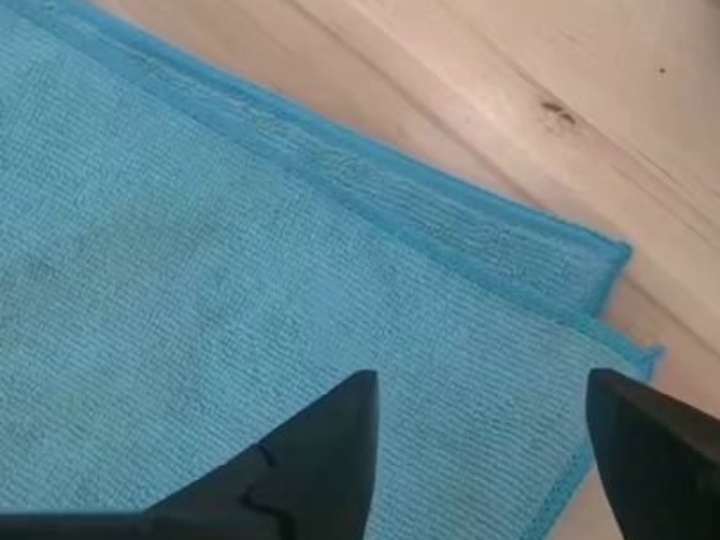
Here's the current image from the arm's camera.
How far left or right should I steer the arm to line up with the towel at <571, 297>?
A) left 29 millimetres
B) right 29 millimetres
B) right 29 millimetres

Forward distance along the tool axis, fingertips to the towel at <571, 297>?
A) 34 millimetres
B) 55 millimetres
B) 55 millimetres

